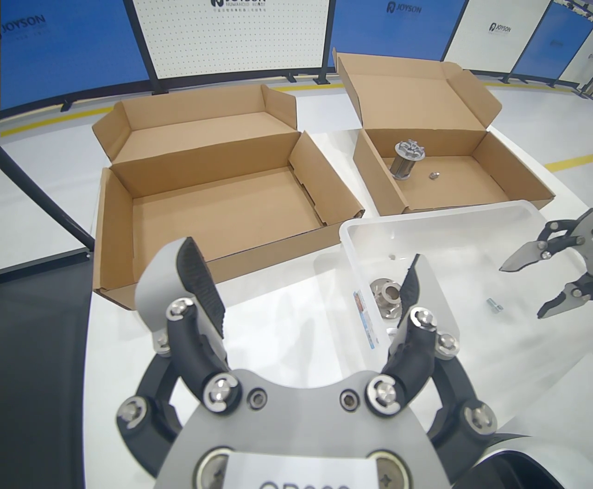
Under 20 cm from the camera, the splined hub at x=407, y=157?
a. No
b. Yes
a
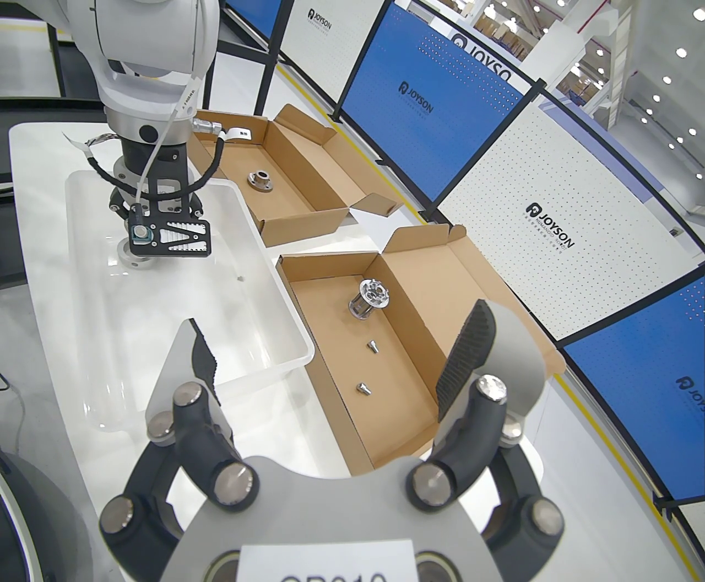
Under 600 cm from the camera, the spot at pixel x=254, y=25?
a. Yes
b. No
a
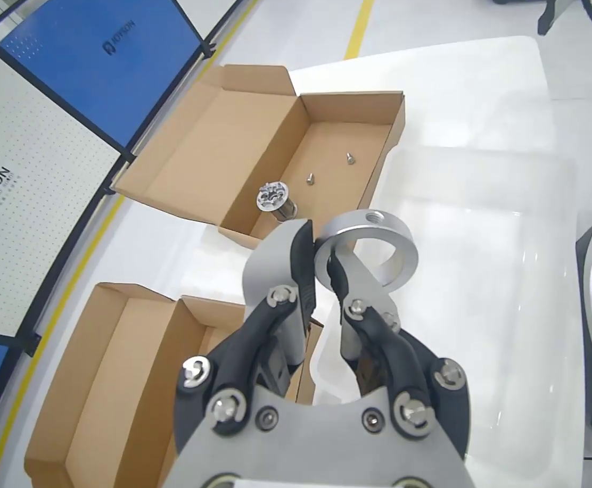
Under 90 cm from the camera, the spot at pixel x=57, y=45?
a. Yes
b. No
b
